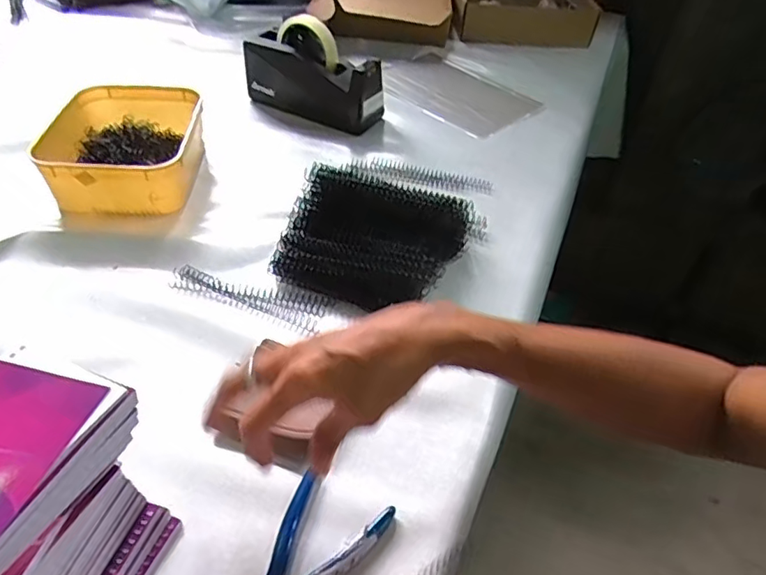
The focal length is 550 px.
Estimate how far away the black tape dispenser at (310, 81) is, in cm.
79.8
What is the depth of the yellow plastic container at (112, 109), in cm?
66.7
